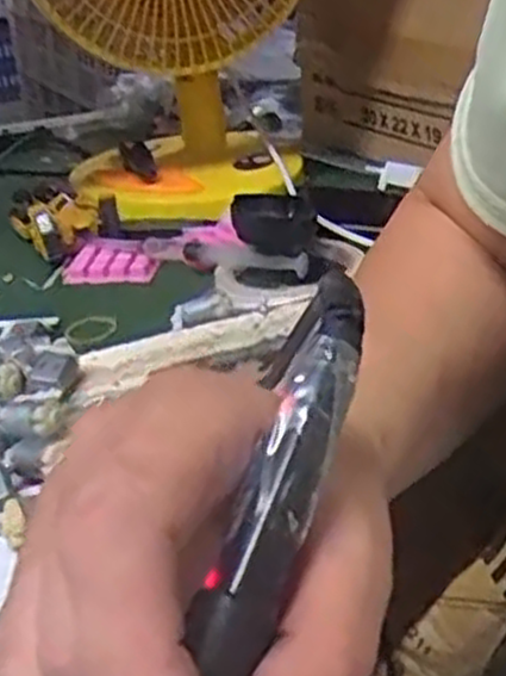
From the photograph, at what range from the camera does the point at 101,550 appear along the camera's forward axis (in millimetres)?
153

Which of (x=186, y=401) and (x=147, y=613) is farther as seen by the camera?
(x=186, y=401)

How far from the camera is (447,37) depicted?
633 millimetres

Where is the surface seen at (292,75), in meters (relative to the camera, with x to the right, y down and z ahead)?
(0.041, -0.274, 0.924)

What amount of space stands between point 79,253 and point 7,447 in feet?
0.725

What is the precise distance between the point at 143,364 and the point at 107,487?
32.0 centimetres

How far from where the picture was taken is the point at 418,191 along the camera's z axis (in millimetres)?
409

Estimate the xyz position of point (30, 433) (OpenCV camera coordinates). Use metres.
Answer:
(-0.102, 0.043, 0.428)

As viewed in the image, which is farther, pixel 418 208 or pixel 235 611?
pixel 418 208

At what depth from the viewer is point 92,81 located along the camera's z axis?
1.765m

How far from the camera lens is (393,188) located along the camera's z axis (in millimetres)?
733

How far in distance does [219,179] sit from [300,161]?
87 mm

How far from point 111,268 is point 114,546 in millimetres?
469

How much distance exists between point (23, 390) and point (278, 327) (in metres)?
0.140

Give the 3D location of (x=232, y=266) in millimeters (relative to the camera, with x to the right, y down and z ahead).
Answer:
(-13, -47, 590)

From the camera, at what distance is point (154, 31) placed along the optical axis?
0.631 metres

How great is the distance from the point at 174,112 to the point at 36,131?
147mm

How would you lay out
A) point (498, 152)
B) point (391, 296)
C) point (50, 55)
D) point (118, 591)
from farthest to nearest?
point (50, 55)
point (391, 296)
point (498, 152)
point (118, 591)

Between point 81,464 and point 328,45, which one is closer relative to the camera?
point 81,464

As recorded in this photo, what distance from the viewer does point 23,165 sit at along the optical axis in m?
0.880

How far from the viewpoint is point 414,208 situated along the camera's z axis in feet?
1.340

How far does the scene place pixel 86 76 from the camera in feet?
5.773

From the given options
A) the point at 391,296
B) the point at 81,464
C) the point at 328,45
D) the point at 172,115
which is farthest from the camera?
the point at 172,115
